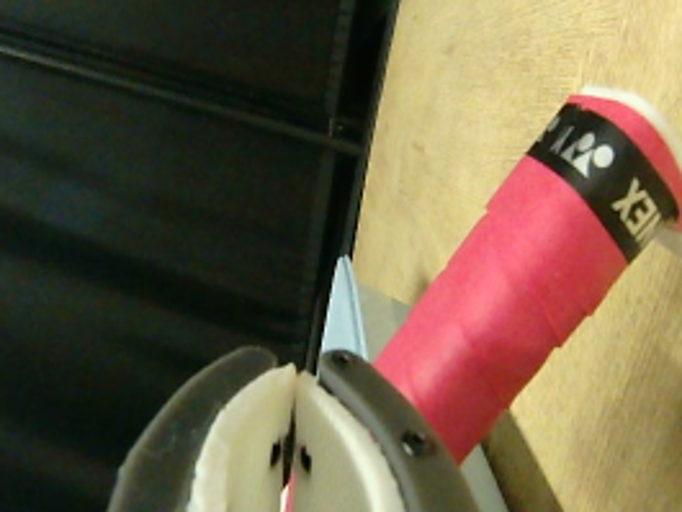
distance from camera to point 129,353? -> I'd say 74.2 centimeters.
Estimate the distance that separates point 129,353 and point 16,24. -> Estimated: 33.1 centimeters.
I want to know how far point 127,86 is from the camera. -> The depth is 69.0 centimeters.
